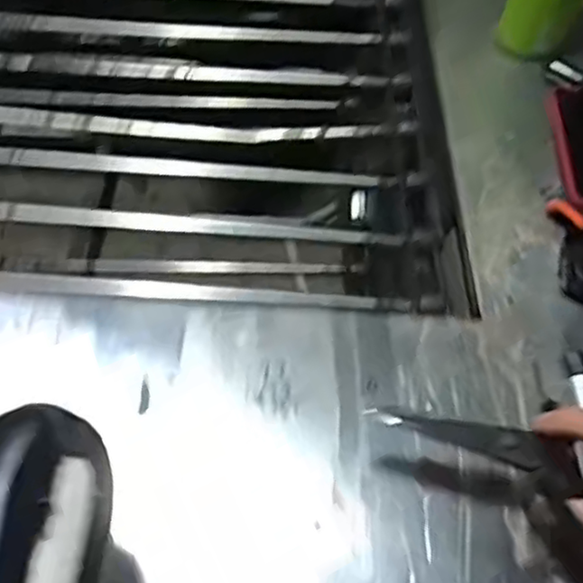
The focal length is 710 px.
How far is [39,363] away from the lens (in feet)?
1.520

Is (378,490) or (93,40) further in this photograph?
(93,40)

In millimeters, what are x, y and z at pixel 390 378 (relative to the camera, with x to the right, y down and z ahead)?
(66, 58, 481)

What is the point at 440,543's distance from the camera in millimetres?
425

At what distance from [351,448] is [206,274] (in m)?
0.482

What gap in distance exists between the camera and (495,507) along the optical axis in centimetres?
44.4

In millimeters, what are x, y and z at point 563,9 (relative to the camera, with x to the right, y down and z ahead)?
(237, -246, 630)

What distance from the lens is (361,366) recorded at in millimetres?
484

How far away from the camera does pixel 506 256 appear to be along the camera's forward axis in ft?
1.814

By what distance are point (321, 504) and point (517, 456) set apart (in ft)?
0.388

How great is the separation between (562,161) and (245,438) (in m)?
0.350

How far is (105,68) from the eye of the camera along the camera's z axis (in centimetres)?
68.6

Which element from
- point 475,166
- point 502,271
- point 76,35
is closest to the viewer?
point 502,271

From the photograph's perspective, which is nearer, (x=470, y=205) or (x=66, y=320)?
(x=66, y=320)

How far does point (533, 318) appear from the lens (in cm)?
52.2

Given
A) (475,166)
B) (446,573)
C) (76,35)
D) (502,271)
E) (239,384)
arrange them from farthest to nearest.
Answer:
(76,35), (475,166), (502,271), (239,384), (446,573)

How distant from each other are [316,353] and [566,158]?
27.8 centimetres

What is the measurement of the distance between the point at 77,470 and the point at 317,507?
0.181 meters

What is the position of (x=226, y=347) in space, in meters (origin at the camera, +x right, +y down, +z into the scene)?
(-0.044, 0.038, 0.477)

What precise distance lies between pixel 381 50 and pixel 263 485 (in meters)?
0.479

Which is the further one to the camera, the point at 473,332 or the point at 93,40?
the point at 93,40

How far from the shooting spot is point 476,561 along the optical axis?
0.421 meters

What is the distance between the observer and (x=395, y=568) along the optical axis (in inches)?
16.43
